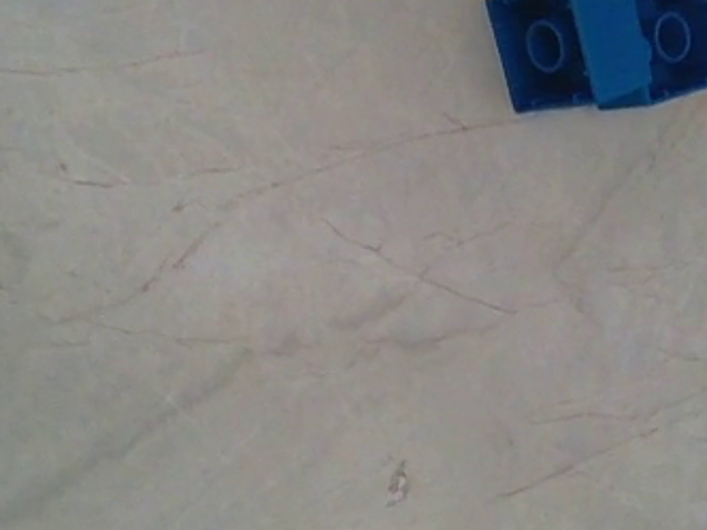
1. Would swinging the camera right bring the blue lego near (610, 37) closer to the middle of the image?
yes
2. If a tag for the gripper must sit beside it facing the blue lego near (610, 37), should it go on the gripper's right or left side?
right
